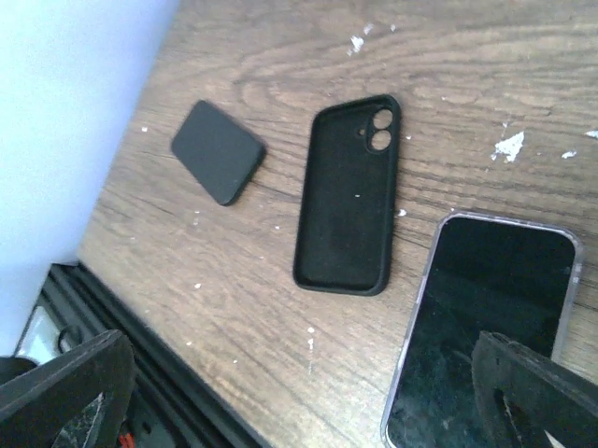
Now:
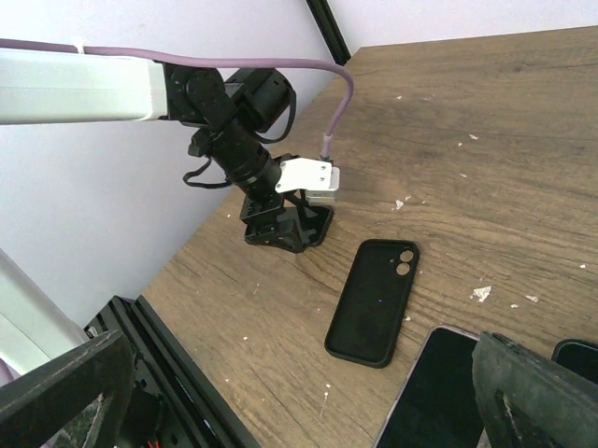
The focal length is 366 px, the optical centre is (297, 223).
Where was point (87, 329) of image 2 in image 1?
[35, 311]
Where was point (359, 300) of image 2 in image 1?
[328, 201]
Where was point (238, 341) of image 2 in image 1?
[191, 291]
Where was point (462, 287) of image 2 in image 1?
[477, 146]
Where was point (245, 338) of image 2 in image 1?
[197, 286]
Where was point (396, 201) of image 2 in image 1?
[352, 39]
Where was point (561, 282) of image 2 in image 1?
out of view
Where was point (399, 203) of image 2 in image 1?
[357, 41]
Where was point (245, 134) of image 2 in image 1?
moved
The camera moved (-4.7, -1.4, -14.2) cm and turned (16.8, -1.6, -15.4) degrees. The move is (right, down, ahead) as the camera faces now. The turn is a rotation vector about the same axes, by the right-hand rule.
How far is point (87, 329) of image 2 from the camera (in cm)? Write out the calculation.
Match in image 1: (35, 311)
Lens distortion: small
Without the rotation = (35, 311) rotated by (-16.8, 1.6, 15.4) degrees = (-2, 351)
Disparity in x = -2 - 87 = -89 px
Pixels from centre = -2 - 297 = -299 px
Depth = (focal length * move right - pixels from centre * move ahead) / disparity = (366 * (-4.7) - (-299) * (-14.2)) / (-89) = (-1720.2 - 4245.8) / (-89) = -5966 / (-89) = 67.0 cm
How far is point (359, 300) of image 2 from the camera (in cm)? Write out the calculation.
Match in image 1: (328, 201)
Lens distortion: small
Without the rotation = (328, 201) rotated by (-16.8, 1.6, 15.4) degrees = (329, 320)
Disparity in x = 329 - 359 = -30 px
Pixels from centre = 329 - 297 = 32 px
Depth = (focal length * move right - pixels from centre * move ahead) / disparity = (366 * (-4.7) - 32 * (-14.2)) / (-30) = (-1720.2 - (-454.4)) / (-30) = -1265.8 / (-30) = 42.2 cm
